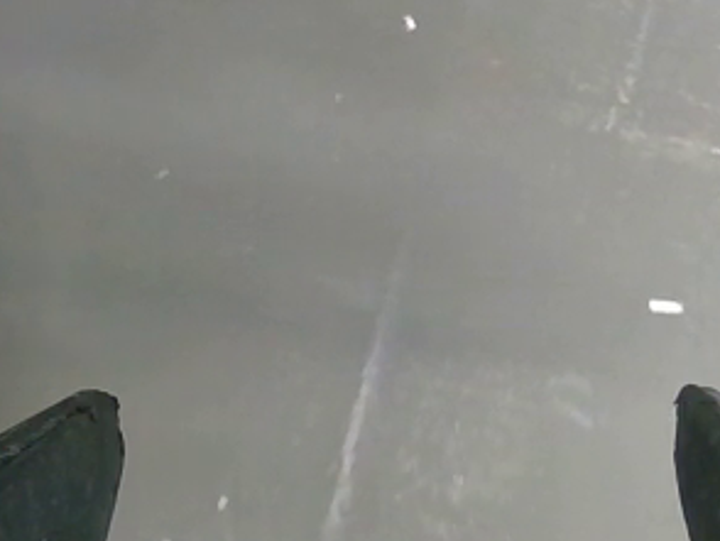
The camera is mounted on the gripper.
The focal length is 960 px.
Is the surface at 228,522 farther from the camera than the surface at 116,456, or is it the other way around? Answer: Farther: the surface at 228,522
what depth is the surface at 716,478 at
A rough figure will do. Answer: 13 centimeters, roughly.
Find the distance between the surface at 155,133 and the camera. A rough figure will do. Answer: 22 centimeters, roughly.
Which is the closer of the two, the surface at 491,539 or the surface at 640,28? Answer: The surface at 640,28, it seems.
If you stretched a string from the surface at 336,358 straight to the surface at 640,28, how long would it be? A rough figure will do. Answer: 10 centimeters
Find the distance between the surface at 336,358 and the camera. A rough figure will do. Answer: 24 centimeters or so.
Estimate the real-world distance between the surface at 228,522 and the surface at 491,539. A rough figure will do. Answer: Looks like 7 centimeters.
